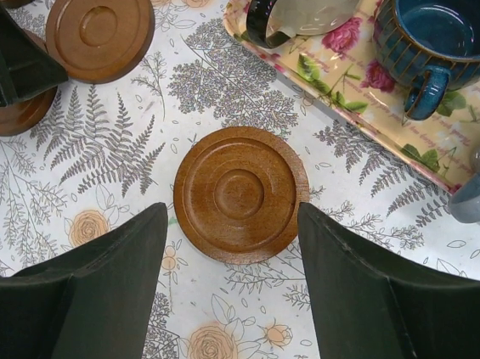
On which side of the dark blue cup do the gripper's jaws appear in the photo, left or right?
left

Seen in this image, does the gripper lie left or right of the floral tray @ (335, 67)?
left

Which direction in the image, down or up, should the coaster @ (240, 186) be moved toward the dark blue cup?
up

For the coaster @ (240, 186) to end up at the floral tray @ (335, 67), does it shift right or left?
right

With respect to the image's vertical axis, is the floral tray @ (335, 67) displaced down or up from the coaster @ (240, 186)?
up

